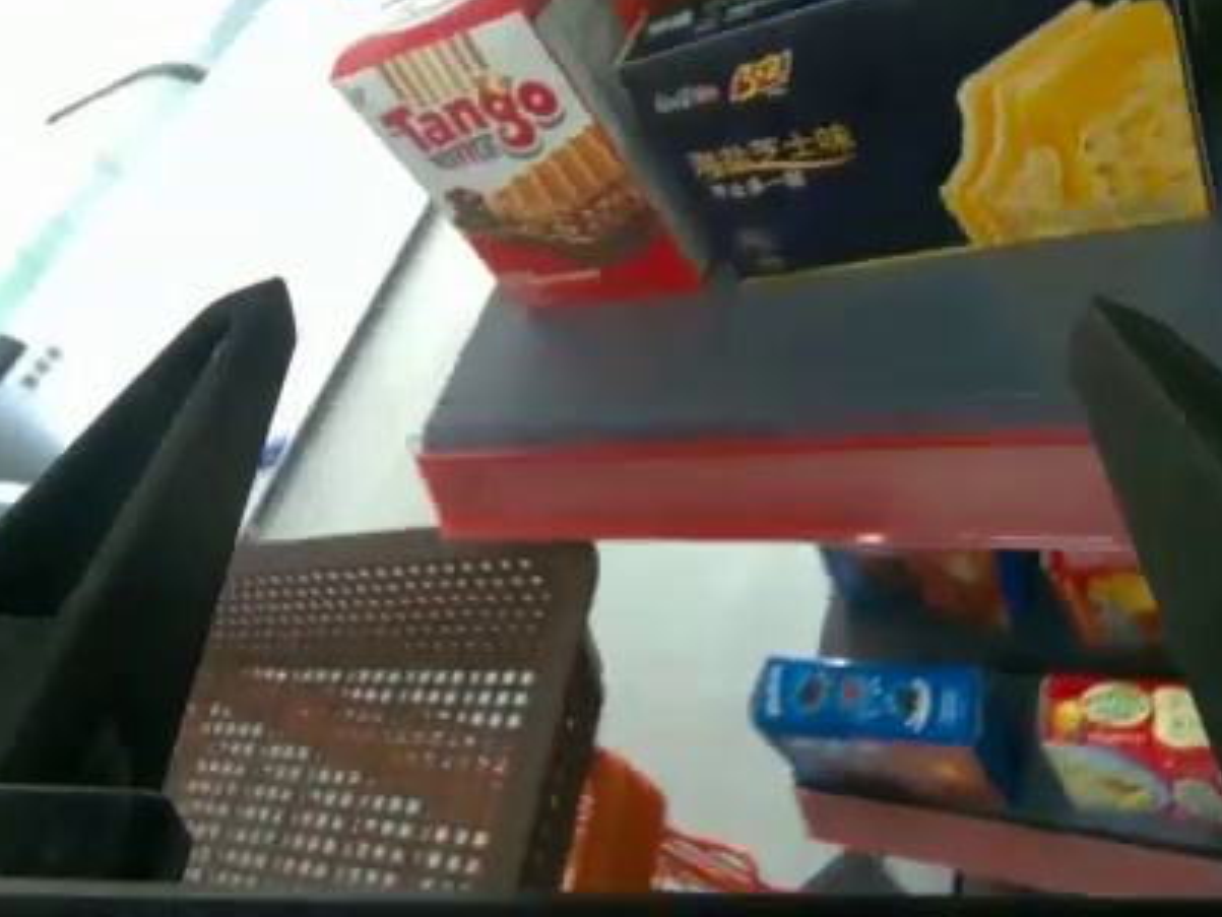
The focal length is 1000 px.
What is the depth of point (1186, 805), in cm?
55.0
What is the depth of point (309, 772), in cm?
52.7
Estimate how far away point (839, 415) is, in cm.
33.0
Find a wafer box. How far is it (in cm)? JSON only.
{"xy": [483, 89], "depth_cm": 35.9}
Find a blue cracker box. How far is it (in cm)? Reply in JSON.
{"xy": [915, 99], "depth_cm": 30.0}
